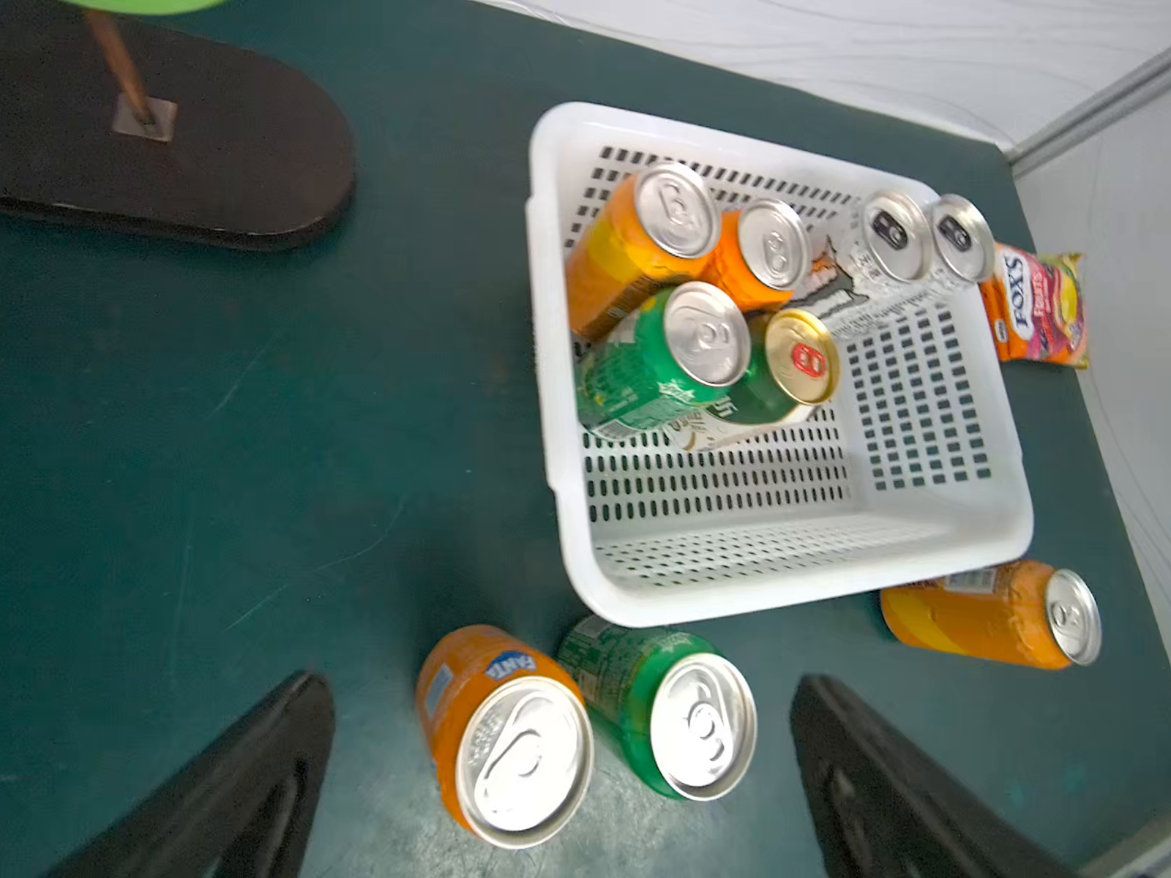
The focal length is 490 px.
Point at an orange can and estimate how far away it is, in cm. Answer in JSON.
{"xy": [500, 705], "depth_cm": 18.6}
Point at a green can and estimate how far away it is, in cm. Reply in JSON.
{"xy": [666, 693], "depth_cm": 21.4}
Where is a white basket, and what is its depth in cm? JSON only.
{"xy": [871, 498], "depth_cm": 41.0}
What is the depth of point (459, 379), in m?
0.32
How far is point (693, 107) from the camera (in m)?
0.45
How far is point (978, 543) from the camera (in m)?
0.31
